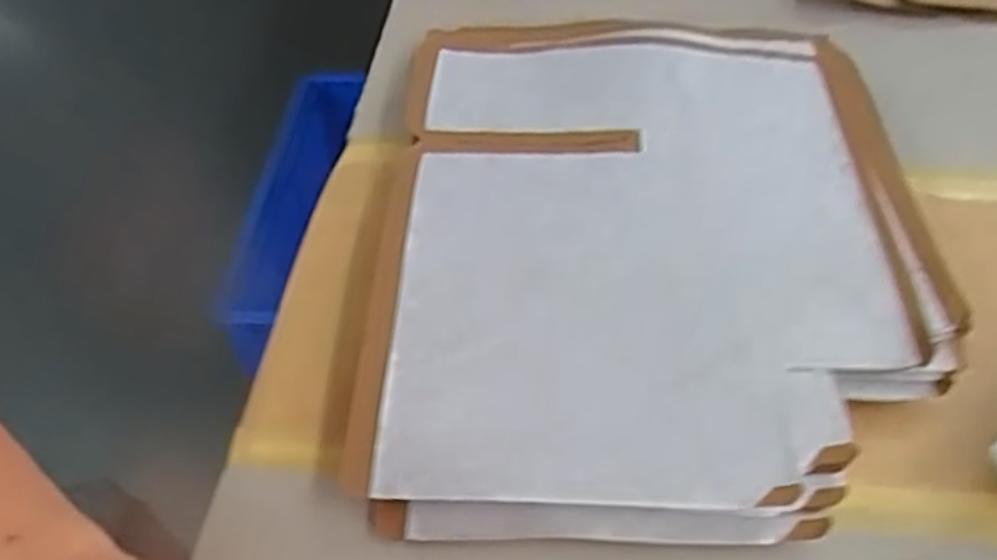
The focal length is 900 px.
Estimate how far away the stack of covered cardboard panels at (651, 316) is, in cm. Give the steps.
Edge pixels: (366, 304), (968, 308)
Actual size ≈ 24.1 cm
Size in the image = √((968 - 366)² + (308 - 304)²) = 602 px
Depth = focal length × actual size / size in the image = 900 × 24.1 / 602 = 36.0 cm
